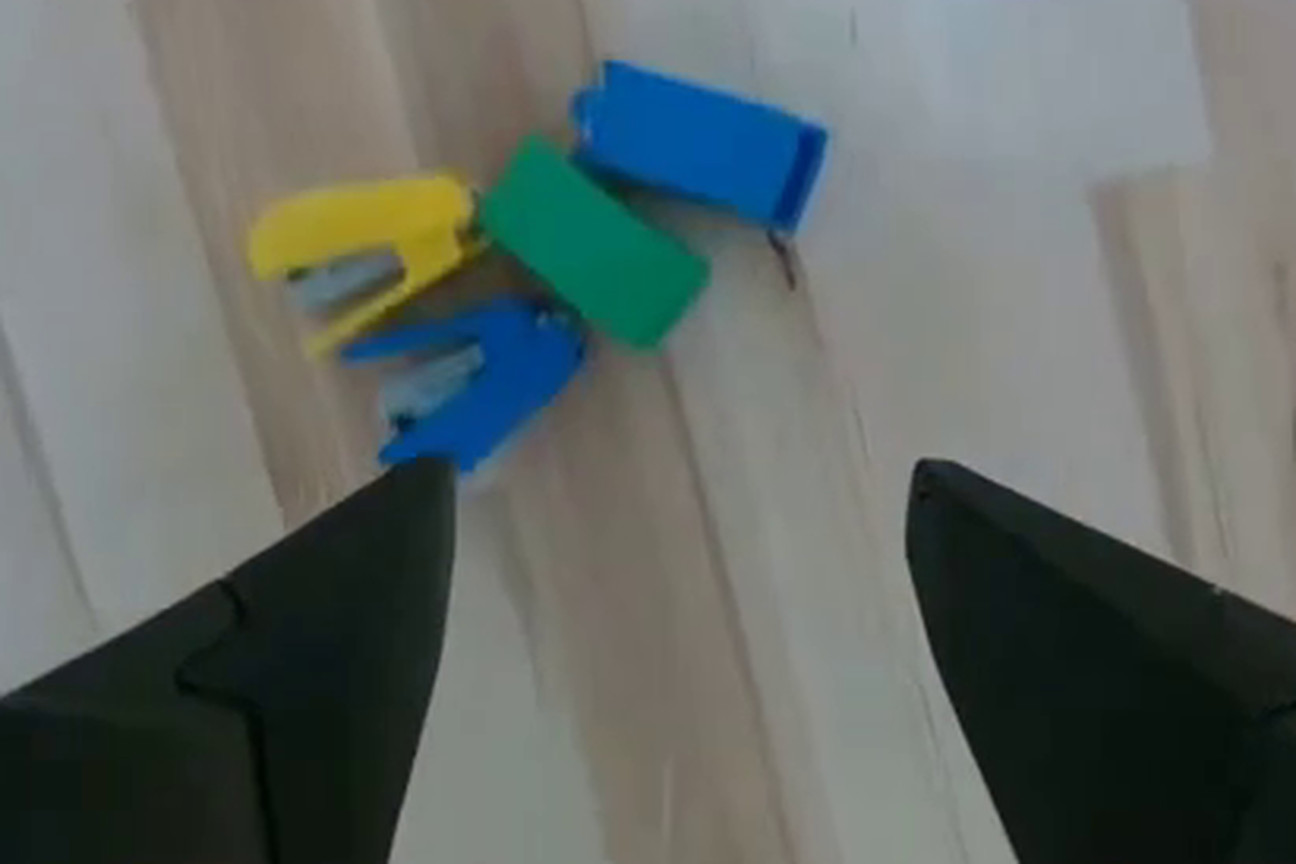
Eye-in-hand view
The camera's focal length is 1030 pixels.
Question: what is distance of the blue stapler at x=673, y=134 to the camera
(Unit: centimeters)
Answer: I'd say 15.8 centimeters.

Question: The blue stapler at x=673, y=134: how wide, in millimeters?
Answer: 17 millimeters, roughly.

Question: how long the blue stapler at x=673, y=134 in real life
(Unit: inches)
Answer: I make the blue stapler at x=673, y=134 about 1.5 inches.

